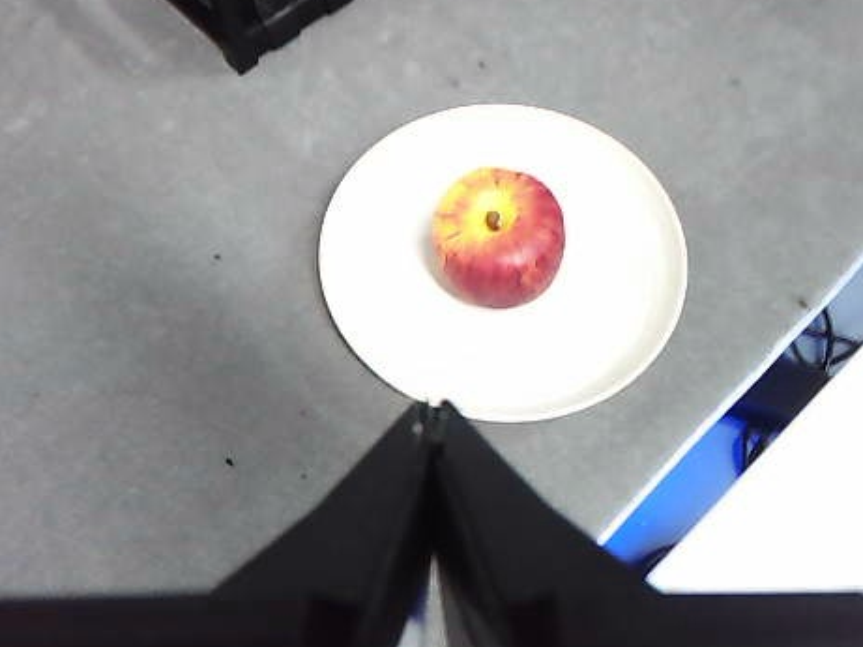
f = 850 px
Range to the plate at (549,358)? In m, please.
0.446m
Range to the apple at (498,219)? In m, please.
0.444m
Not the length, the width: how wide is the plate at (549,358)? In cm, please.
20.2cm
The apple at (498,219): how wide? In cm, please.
7.0cm
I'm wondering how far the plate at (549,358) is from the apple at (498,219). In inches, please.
3.1in
